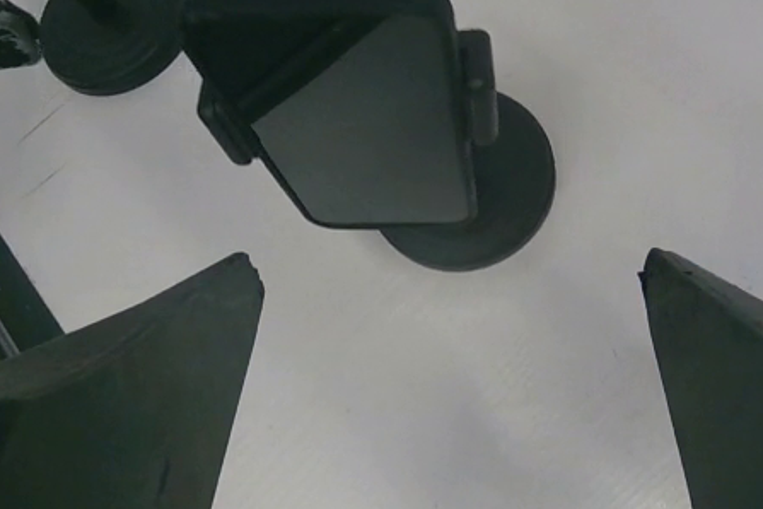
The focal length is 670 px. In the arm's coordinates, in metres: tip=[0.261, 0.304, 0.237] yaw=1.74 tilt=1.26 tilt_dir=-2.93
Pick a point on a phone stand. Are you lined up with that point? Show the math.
Phone stand: at (108, 26)
Where the gripper would land if lowered straight down: (516, 373)
Error right in the picture ≈ -0.268 m
Error up in the picture ≈ 0.231 m
Picture right, in the arm's axes = (cos(yaw), sin(yaw)) = (cos(1.74), sin(1.74)) = (-0.168, 0.986)
Picture up, in the arm's axes = (-sin(yaw), cos(yaw)) = (-0.986, -0.168)
Move = error right · picture right + error up · picture up = -0.268 · (-0.168, 0.986) + 0.231 · (-0.986, -0.168) = (-0.183, -0.303) m
Target = tip + move = (0.261, 0.304) + (-0.183, -0.303) = (0.078, 0.001) m
Distance to move = √((-0.183)² + (-0.303)²) = 0.354 m
Lined up (within 0.02 m)? 0.354 ≥ 0.02, so no
